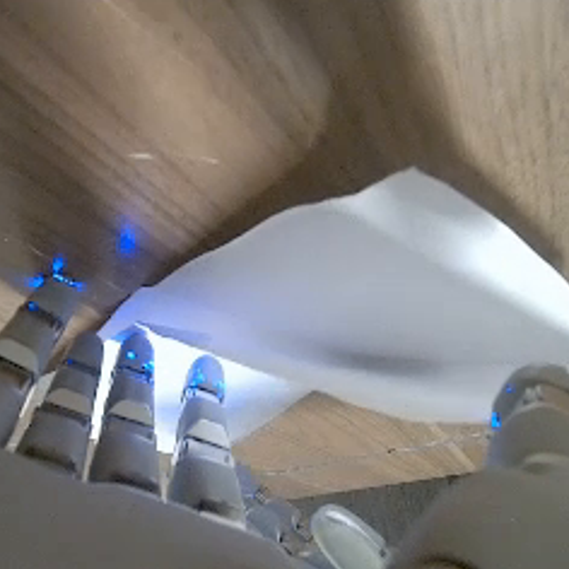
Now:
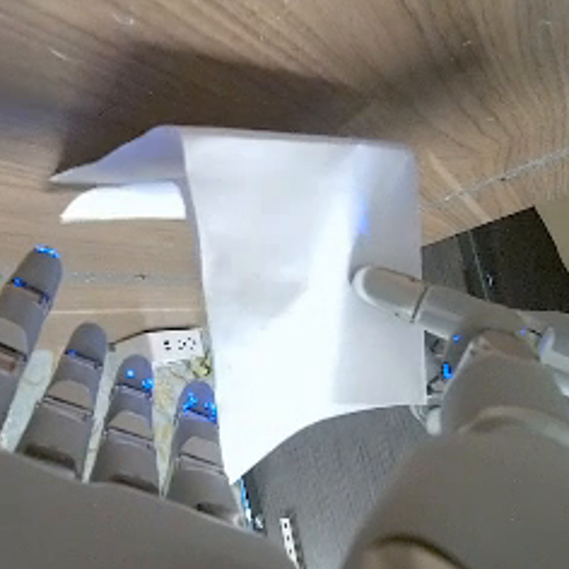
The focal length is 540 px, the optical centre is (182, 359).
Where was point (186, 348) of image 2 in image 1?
hidden
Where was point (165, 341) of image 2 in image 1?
hidden
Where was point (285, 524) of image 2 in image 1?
out of view
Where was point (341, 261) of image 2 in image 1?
moved
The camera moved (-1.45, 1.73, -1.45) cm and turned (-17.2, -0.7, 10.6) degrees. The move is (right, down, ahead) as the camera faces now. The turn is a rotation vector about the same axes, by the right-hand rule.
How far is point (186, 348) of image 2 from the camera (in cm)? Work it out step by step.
Same point in image 1: hidden, so can't triangulate
Depth by eye ≈ 84.2 cm
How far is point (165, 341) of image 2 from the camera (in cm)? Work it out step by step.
Same point in image 1: hidden, so can't triangulate
Depth by eye ≈ 80.1 cm
